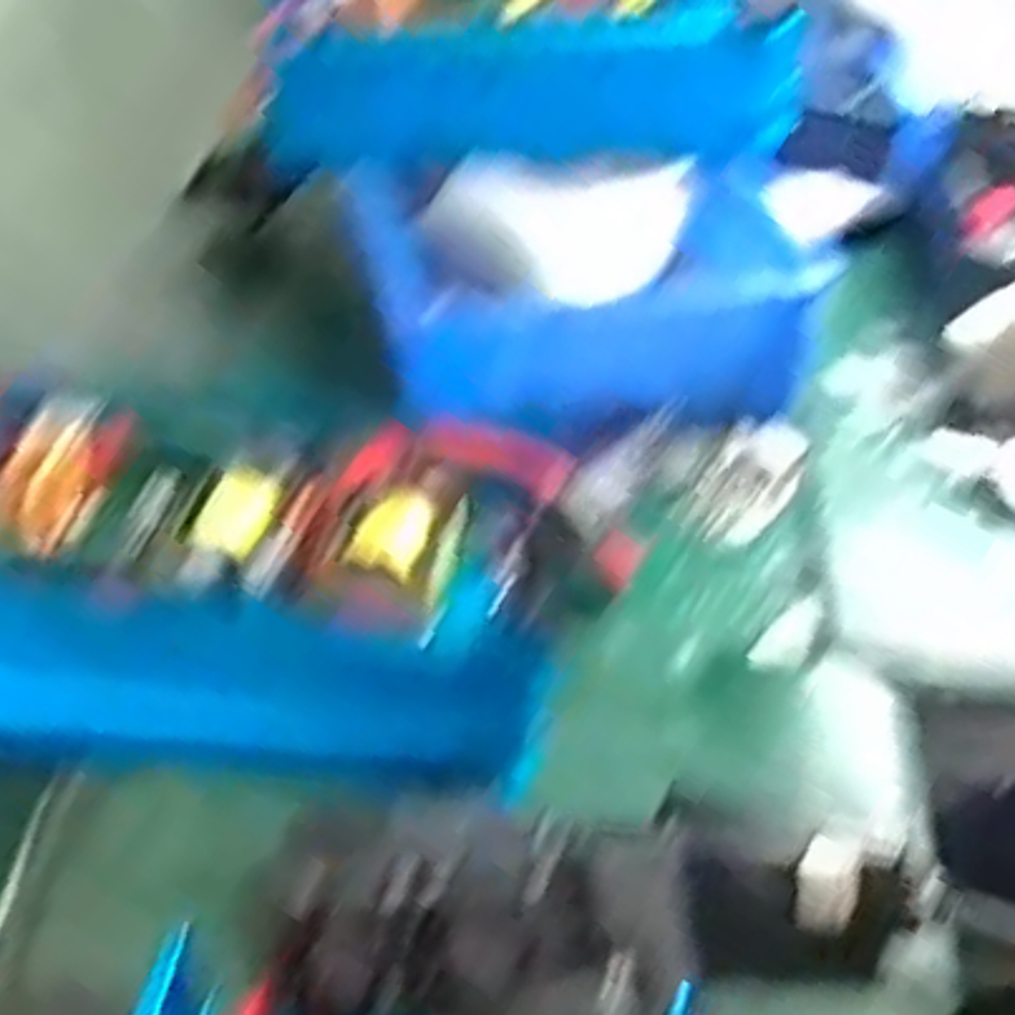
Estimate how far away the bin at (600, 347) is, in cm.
71.0
